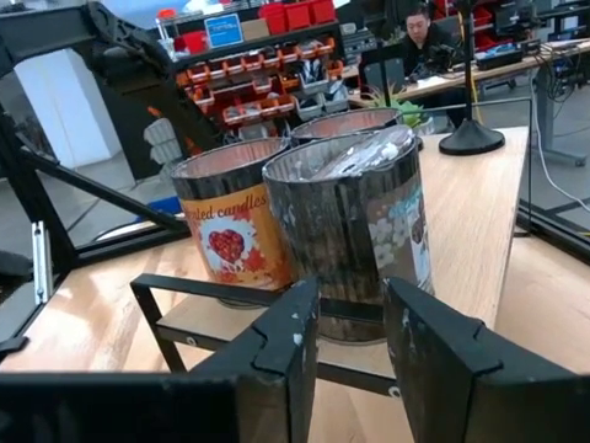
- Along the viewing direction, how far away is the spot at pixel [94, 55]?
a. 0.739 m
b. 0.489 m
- b. 0.489 m
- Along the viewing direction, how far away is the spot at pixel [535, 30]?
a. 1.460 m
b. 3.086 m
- b. 3.086 m
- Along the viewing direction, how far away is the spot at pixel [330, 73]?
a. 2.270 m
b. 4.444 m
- a. 2.270 m
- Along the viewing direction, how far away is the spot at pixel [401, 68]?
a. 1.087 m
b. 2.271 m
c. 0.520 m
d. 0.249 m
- b. 2.271 m
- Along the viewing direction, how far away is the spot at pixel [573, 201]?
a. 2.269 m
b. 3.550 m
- a. 2.269 m
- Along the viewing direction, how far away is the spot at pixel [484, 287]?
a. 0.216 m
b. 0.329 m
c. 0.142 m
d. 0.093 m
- a. 0.216 m
